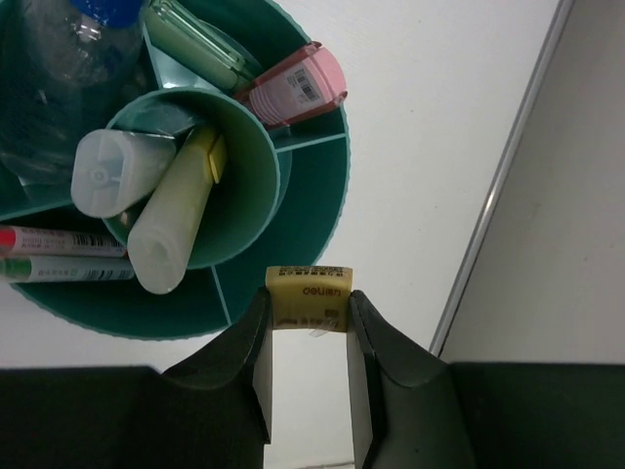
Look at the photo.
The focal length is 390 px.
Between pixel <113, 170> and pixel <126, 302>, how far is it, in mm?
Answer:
around 98 millimetres
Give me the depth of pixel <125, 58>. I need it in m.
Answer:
around 0.132 metres
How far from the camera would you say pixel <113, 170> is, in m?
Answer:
around 0.099 metres
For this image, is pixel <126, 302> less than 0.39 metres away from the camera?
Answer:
yep
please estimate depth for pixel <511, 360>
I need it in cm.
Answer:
around 38.3 centimetres
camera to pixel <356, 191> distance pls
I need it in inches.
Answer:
around 11.7 inches
